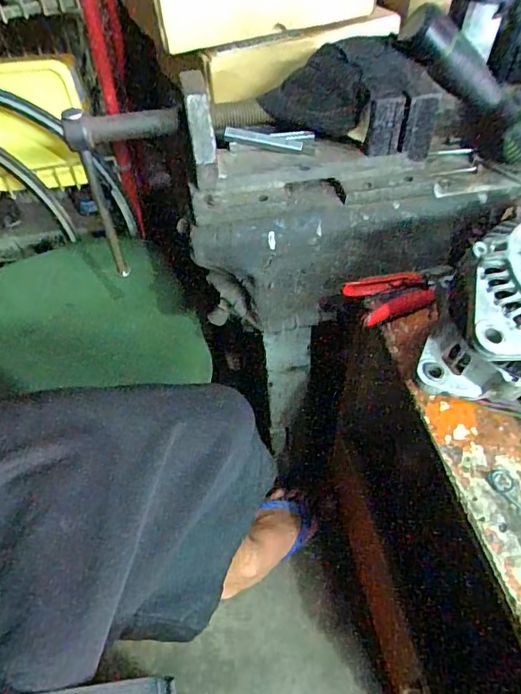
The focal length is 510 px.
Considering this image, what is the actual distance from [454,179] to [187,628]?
55.0 centimetres

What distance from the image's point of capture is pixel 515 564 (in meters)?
0.371

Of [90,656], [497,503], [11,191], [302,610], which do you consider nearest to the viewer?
[90,656]

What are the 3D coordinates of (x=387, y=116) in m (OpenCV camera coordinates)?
(0.126, -0.230, 0.504)

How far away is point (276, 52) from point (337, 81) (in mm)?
123

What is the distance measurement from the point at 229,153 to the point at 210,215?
0.075 meters

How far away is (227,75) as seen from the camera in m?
0.603

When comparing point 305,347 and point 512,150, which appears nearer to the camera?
point 512,150

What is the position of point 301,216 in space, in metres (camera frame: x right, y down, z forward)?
(0.043, -0.137, 0.529)

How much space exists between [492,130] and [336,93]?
190 mm

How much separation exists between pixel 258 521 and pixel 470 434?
47.1 centimetres

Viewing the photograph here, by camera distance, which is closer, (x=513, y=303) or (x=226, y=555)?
(x=513, y=303)

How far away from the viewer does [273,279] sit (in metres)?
0.552

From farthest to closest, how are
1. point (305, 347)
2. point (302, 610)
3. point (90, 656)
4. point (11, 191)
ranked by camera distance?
1. point (11, 191)
2. point (302, 610)
3. point (305, 347)
4. point (90, 656)

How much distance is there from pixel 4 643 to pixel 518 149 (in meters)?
0.614

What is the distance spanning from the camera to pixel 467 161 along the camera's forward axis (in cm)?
56.9

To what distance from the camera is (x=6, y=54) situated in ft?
2.363

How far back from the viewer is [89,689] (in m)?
0.252

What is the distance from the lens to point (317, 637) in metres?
0.783

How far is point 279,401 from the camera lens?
0.757 metres

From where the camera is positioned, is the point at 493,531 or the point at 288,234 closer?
the point at 493,531

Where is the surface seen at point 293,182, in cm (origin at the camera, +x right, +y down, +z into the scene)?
(3.5, -17.2, 52.9)

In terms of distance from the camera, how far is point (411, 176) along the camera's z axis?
0.534m
